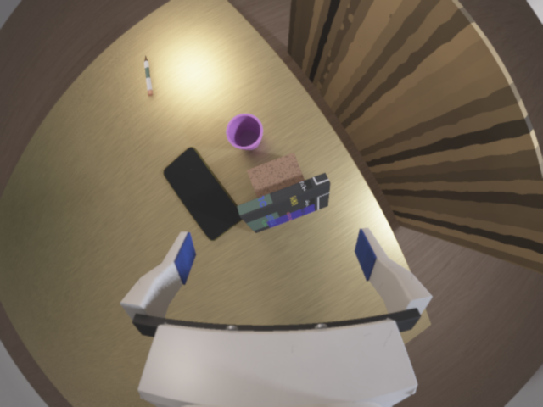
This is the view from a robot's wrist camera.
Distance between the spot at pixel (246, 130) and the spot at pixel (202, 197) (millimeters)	133
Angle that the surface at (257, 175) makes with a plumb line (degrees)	90
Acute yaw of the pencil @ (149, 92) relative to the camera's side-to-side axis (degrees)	73
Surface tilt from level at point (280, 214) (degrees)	62
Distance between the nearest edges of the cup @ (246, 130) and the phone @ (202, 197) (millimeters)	62
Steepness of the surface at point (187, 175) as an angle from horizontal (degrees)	0
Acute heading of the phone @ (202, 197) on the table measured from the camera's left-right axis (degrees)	53
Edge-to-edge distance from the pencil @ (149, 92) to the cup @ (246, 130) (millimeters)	196
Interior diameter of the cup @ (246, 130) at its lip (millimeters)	46
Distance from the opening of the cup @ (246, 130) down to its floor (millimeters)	58
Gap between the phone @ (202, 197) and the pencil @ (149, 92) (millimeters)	141
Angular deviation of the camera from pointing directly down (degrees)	4
